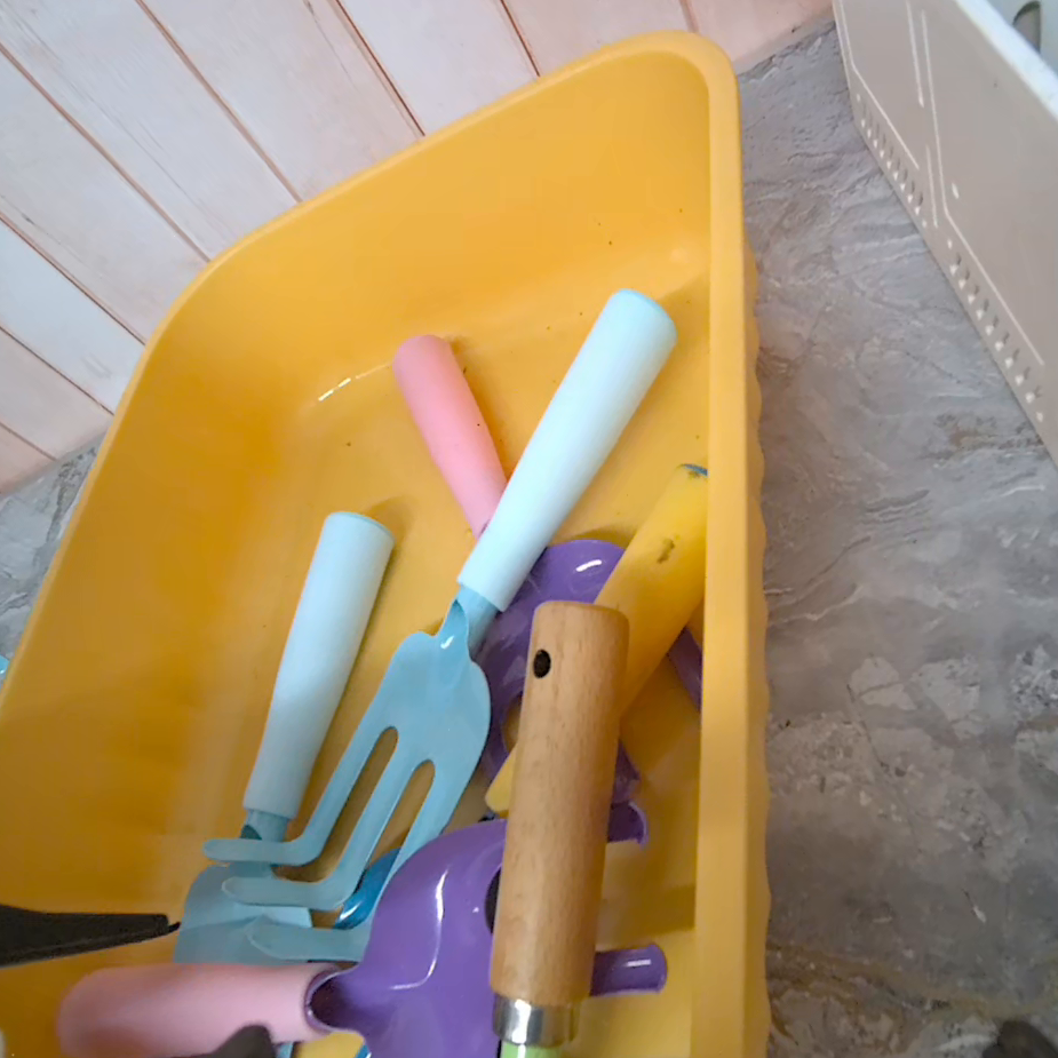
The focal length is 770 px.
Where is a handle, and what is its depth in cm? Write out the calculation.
Position in the image: (626, 349)
Edges: (478, 595), (654, 302)
Size in pixels = √((654 − 478)² + (595 − 302)²) = 342 px
Actual size ≈ 10.7 cm
Distance from the camera = focal length × actual size ÷ size in pixels = 770 × 10.7 ÷ 342 = 24.1 cm
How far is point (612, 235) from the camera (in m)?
0.282
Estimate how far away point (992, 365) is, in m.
0.218
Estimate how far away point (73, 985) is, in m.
0.239
